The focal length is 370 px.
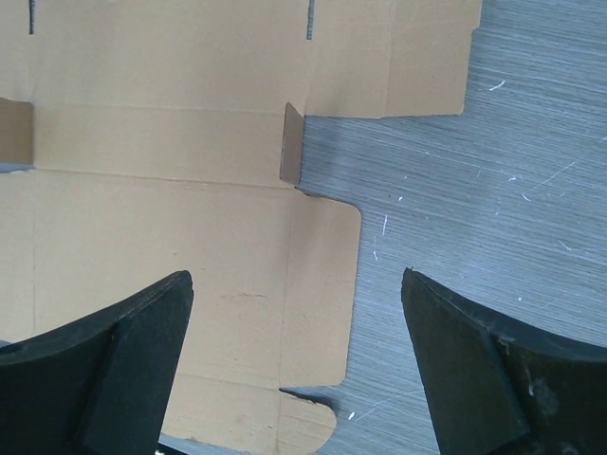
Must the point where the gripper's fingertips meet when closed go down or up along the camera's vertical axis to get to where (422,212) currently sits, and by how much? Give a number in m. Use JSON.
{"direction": "up", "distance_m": 0.033}

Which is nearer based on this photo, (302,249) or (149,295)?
(149,295)

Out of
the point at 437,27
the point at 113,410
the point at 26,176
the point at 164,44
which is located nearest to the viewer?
the point at 113,410

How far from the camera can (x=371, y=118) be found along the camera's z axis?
300 millimetres

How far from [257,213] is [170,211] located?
0.081 metres

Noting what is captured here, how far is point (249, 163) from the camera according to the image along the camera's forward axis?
0.319 m

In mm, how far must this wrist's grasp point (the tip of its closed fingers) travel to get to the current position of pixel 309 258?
170

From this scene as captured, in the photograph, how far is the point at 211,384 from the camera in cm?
34.4

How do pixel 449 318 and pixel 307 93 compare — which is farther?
pixel 307 93

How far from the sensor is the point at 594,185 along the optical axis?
0.281 m

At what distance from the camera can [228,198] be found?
12.77 inches

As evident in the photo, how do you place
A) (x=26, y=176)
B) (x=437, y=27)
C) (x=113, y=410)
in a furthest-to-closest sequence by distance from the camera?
(x=26, y=176) → (x=437, y=27) → (x=113, y=410)

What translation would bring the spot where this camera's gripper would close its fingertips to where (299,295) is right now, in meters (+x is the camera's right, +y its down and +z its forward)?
(0.003, 0.037, 0.174)

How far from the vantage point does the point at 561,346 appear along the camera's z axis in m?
0.072

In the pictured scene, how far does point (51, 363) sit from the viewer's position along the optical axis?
67 mm

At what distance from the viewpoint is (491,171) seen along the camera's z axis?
0.291 meters

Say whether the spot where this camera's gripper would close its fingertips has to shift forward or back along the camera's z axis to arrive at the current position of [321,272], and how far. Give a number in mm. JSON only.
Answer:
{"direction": "forward", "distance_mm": 169}

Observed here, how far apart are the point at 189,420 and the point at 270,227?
0.201 metres

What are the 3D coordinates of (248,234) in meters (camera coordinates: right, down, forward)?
(-0.043, 0.002, 0.325)

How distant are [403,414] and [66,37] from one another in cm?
44.9

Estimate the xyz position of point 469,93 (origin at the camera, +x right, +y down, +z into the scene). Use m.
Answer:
(0.134, -0.108, 0.288)

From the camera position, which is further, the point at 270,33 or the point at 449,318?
the point at 270,33

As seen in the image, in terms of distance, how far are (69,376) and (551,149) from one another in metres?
0.332

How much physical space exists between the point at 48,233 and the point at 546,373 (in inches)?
15.99

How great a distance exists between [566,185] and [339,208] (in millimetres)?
176

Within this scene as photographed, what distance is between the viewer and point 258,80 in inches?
12.25

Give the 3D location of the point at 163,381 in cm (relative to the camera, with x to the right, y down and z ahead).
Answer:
(-4.4, 4.8, 12.0)
